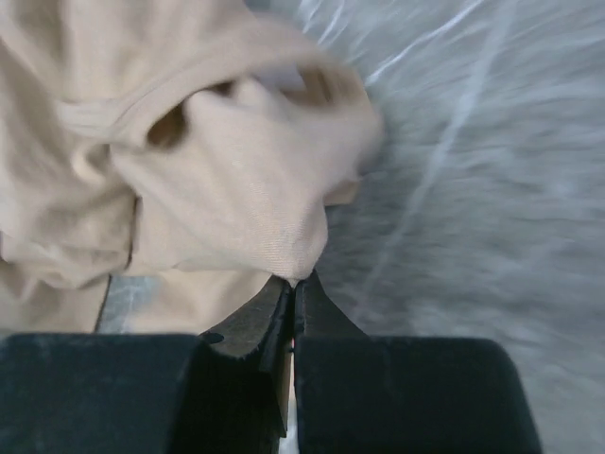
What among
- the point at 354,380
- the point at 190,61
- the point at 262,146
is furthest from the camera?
the point at 190,61

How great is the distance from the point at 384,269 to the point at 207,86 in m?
0.149

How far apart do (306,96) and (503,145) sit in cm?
12.0

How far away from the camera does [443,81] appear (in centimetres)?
22.7

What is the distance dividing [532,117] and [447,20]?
7.9 centimetres

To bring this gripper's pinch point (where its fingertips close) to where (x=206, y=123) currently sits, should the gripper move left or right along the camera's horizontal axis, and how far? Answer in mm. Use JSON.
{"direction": "left", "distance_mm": 39}

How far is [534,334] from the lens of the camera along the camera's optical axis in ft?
0.707

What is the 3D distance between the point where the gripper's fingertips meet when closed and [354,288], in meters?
0.102

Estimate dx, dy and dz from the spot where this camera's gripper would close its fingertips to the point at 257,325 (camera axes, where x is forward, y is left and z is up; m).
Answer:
(-0.066, 0.007, -0.004)

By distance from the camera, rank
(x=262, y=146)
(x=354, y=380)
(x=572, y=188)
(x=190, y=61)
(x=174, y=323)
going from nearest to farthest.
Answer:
(x=354, y=380)
(x=262, y=146)
(x=190, y=61)
(x=572, y=188)
(x=174, y=323)

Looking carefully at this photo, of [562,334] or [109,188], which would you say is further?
[109,188]

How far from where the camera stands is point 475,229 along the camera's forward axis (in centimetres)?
22.3

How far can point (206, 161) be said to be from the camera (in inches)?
6.47

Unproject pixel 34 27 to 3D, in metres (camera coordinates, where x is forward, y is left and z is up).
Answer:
(0.227, 0.171, 0.122)

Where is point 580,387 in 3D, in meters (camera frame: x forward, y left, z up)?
(0.210, -0.154, -0.092)

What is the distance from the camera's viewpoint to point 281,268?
0.129 metres

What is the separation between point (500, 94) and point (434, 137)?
0.045 meters

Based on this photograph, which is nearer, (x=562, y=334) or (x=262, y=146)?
(x=262, y=146)

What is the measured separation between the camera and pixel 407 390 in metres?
0.031

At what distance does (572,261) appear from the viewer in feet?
0.689

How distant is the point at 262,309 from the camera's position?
0.094 meters

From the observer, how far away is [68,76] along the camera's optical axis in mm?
240

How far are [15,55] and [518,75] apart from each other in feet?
1.014

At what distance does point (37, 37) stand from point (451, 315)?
31.0cm

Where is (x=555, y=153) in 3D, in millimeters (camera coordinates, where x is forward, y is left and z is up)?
(212, -141, 41)

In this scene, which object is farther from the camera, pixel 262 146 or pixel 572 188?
pixel 572 188

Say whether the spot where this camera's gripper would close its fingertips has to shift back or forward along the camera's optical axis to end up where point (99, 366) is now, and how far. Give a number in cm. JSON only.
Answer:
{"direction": "back", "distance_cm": 11.7}
